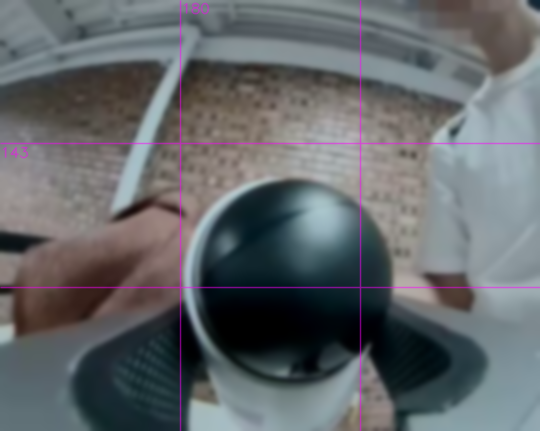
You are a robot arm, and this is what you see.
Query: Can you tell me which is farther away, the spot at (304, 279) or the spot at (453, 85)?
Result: The more distant is the spot at (453, 85).
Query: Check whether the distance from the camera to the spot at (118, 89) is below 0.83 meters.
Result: No
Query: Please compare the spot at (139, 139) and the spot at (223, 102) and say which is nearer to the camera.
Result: The spot at (139, 139) is the nearer one.
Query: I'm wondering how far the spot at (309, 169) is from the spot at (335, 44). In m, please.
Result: Just about 1.24 meters.
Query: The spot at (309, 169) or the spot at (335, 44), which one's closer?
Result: The spot at (309, 169), I think.
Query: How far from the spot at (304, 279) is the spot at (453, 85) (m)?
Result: Around 2.11 meters.
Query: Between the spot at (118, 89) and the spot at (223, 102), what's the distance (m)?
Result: Looks like 0.91 meters.
